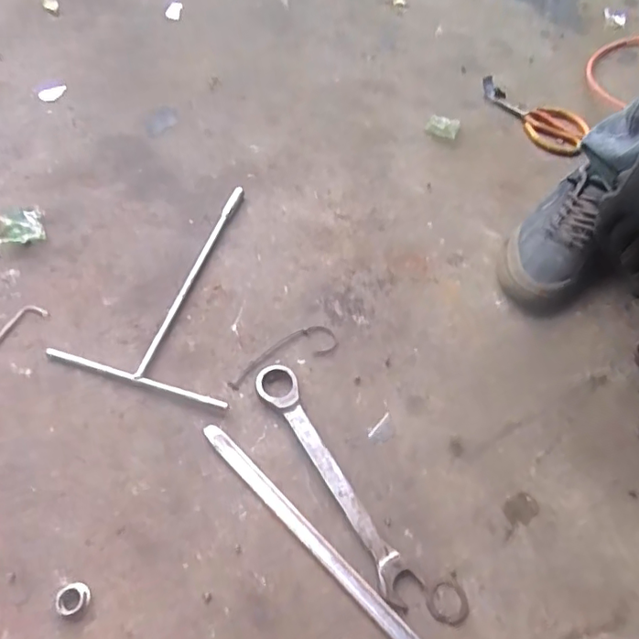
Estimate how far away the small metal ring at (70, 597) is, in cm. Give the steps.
Opposite edges: (55, 599), (90, 599)
True size across the line of sight: about 3.0 cm
Size in pixels = 90 - 55 = 35 px
Focal length: about 560 px
Distance = focal length * true size / size in pixels = 560 * 3.0 / 35 = 48.0 cm
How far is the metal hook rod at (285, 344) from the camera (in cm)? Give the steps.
Opposite edges: (228, 383), (337, 340)
True size across the line of sight: about 12.8 cm
Size in pixels = sqrt((337 - 228)^2 + (383 - 340)^2) = 117 px
Distance = focal length * true size / size in pixels = 560 * 12.8 / 117 = 61.3 cm
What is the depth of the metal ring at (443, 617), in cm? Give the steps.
Opposite edges: (448, 579), (448, 625)
True size across the line of sight: about 4.1 cm
Size in pixels = 625 - 579 = 46 px
Distance = focal length * true size / size in pixels = 560 * 4.1 / 46 = 49.9 cm
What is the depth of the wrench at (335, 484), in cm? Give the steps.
Opposite edges: (258, 372), (406, 608)
True size across the line of sight: about 26.8 cm
Size in pixels = sqrt((406 - 258)^2 + (608 - 372)^2) = 279 px
Distance = focal length * true size / size in pixels = 560 * 26.8 / 279 = 53.8 cm
